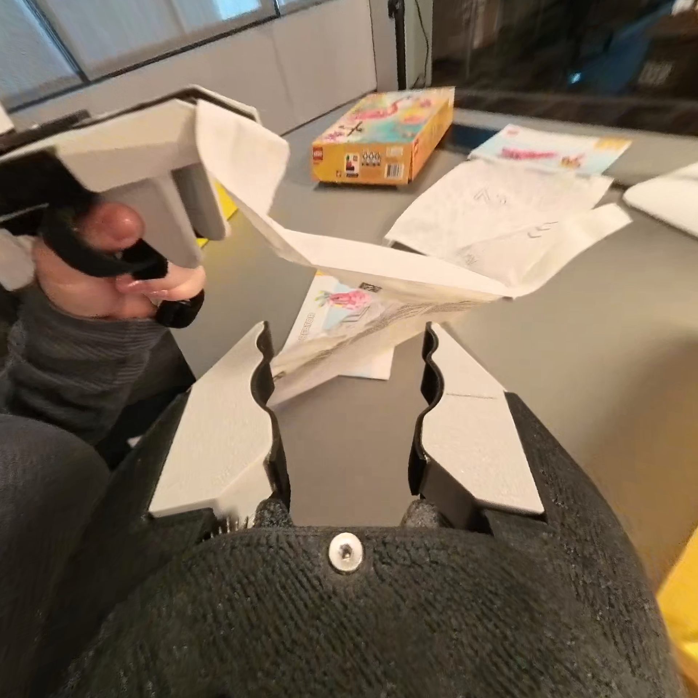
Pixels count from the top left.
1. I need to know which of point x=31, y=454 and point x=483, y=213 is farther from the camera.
point x=483, y=213
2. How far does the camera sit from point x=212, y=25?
217.7 centimetres
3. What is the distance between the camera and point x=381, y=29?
271.9 centimetres
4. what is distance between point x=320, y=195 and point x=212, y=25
283.9 centimetres
